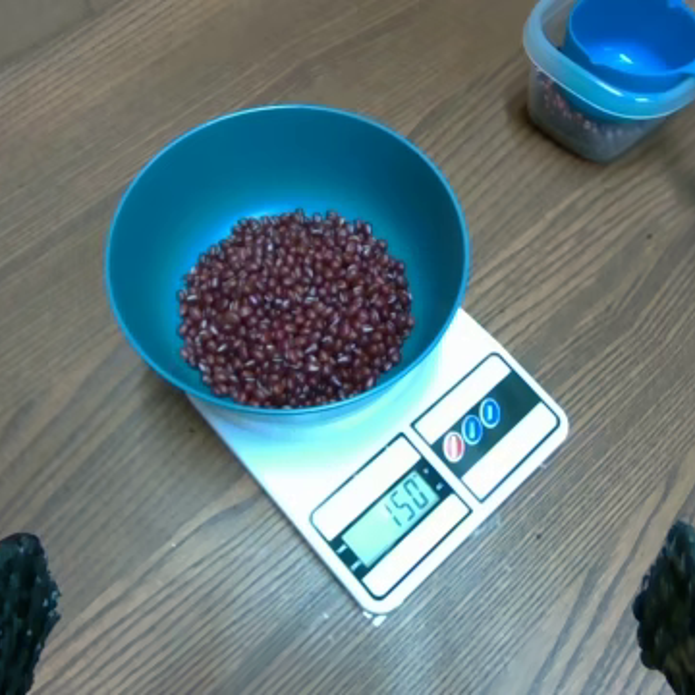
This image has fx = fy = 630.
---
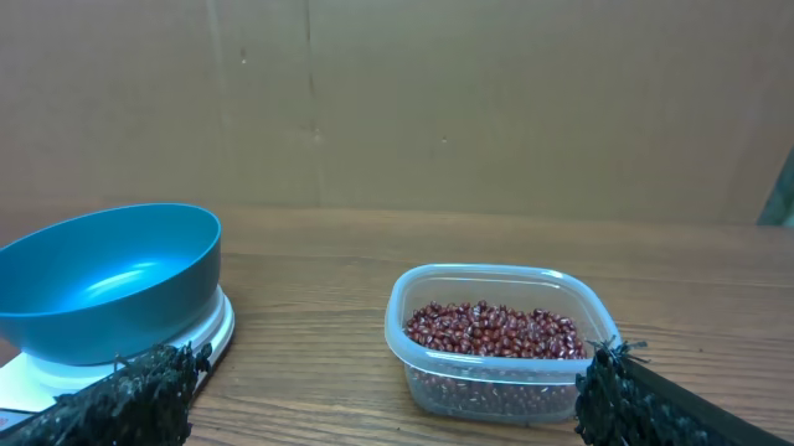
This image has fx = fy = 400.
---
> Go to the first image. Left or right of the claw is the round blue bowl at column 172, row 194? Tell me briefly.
Going by the photo, left.
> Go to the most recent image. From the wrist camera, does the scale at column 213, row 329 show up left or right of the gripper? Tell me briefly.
Should be left.
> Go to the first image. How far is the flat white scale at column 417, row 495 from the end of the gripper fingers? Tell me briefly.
Distance is 23.8 cm.
